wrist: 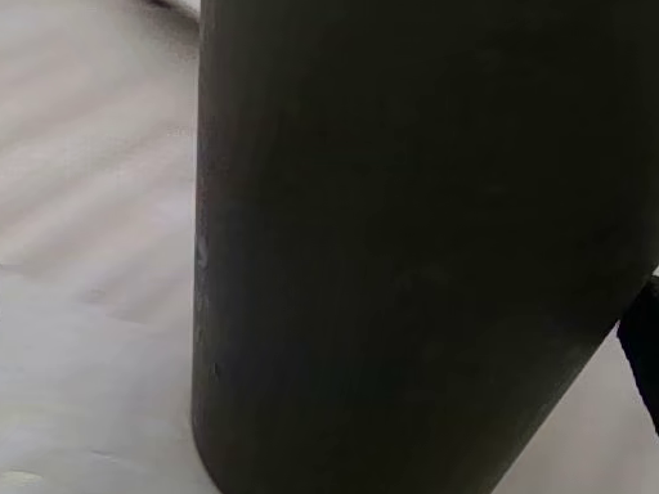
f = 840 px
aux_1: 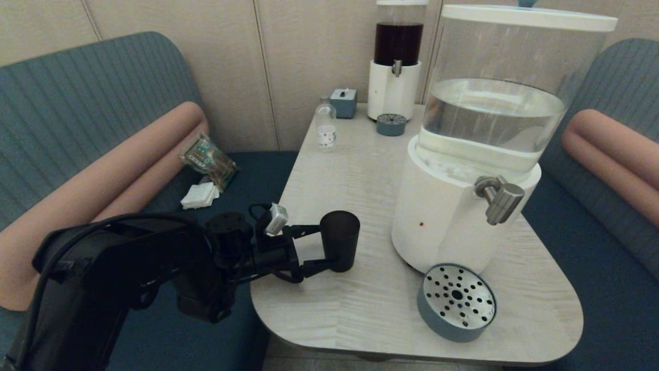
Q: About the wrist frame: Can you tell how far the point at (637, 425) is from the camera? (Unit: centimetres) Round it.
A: 21 centimetres
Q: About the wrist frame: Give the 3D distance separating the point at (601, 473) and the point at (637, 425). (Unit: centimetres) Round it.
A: 2 centimetres
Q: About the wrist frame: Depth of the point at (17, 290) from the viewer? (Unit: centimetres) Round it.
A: 21 centimetres
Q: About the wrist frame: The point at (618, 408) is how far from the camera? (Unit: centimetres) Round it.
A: 21 centimetres
